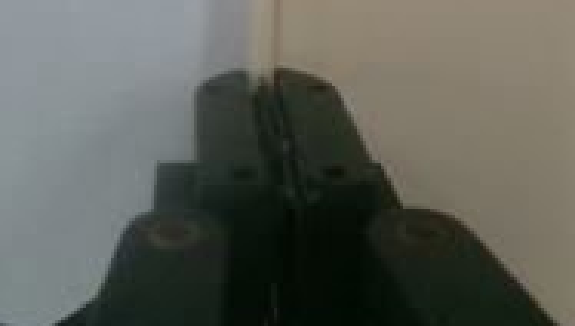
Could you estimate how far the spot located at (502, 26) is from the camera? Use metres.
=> about 0.111 m
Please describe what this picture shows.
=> A dark two-jawed gripper points towards a thin, pale strip or rod at its tip, against a plain light background.
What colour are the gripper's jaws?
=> The gripper's jaws are black or very dark grey.
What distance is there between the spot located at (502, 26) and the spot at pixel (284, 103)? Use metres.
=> about 0.043 m
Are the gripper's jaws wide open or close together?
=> Close together
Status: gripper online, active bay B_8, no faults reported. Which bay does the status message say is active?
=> The active bay is B_8.
